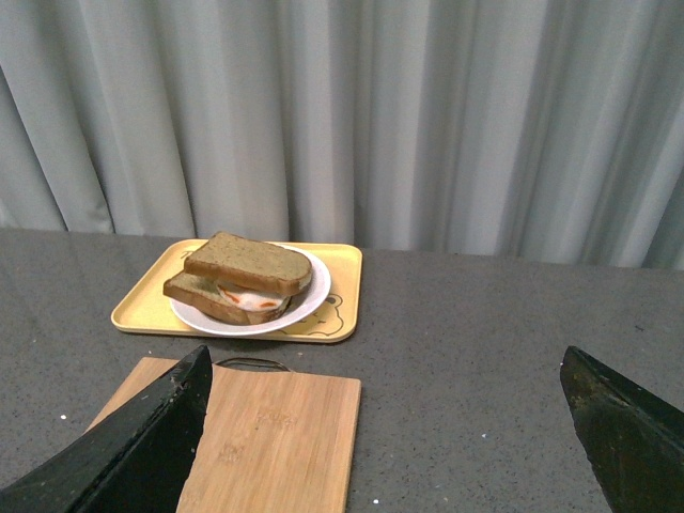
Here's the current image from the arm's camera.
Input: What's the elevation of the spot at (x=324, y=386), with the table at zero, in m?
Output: It's 0.026 m up.
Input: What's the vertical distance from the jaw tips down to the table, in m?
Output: I'd estimate 0.274 m.
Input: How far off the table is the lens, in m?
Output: It's 0.344 m up.
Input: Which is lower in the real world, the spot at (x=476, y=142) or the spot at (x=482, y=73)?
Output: The spot at (x=476, y=142) is lower.
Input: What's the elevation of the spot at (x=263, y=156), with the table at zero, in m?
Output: It's 0.155 m up.
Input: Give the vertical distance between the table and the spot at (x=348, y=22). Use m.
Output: It's 0.334 m up.
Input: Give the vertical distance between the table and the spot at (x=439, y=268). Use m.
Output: Its height is 0.000 m.
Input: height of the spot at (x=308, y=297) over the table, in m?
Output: It's 0.030 m up.
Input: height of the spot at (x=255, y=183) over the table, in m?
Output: It's 0.113 m up.
